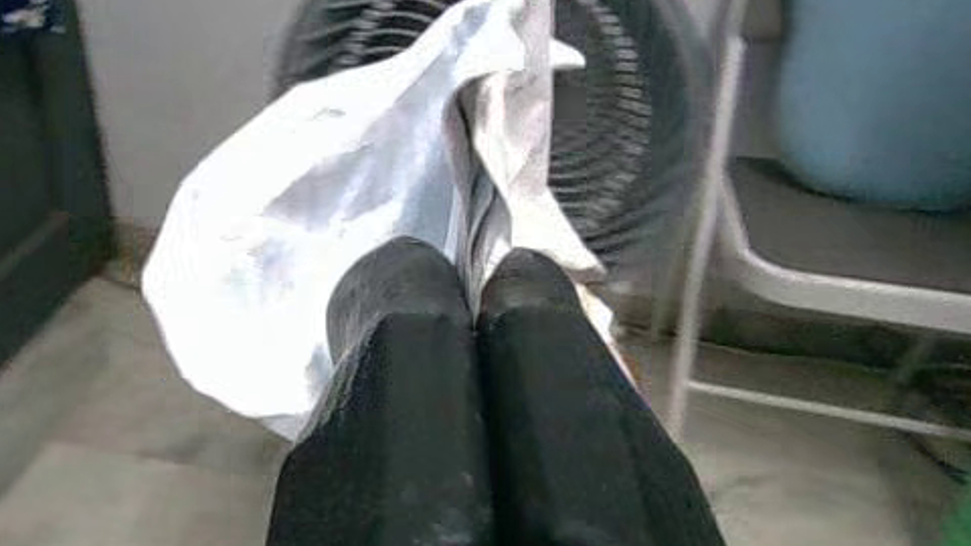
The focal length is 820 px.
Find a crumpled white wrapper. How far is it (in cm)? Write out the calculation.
Pixel: (371, 178)
Endpoints: (142, 288), (548, 161)
Apparent size = sqrt((548 - 142)^2 + (288 - 161)^2) = 425 px
Actual size ≈ 5.9 cm
Distance from the camera = focal length * actual size / apparent size = 820 * 5.9 / 425 = 11.4 cm
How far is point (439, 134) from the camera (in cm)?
11.3
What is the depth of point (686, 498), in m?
0.064
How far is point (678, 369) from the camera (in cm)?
100.1
